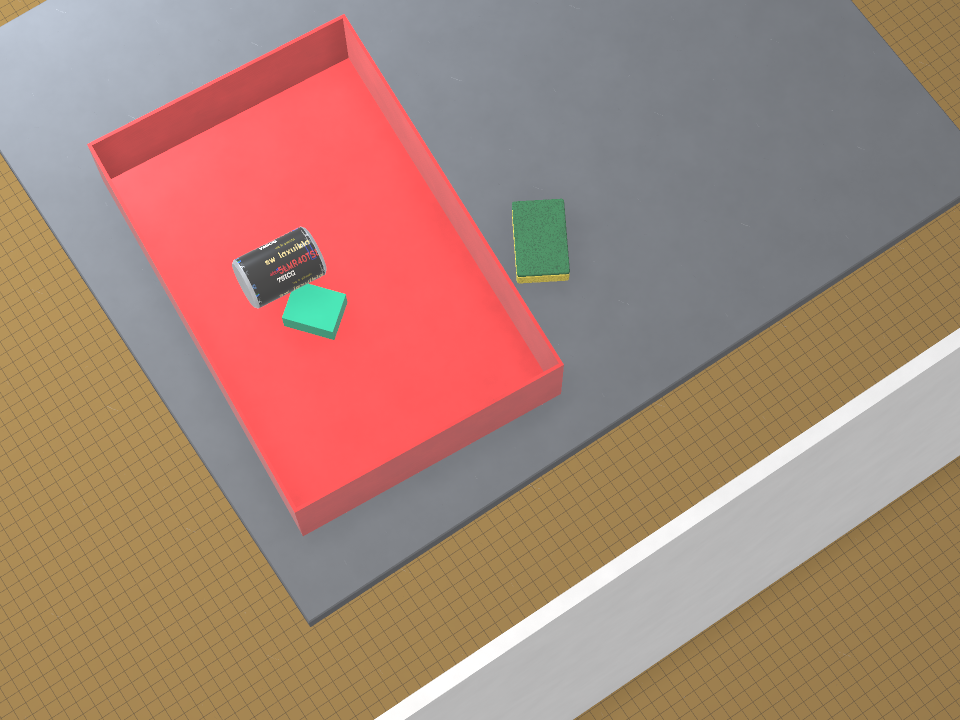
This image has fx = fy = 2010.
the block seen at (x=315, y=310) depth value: 9 feet
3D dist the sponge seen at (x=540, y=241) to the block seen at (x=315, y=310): 1 foot
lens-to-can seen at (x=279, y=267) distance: 9 feet
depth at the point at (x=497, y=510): 11 feet
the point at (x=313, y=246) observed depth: 9 feet
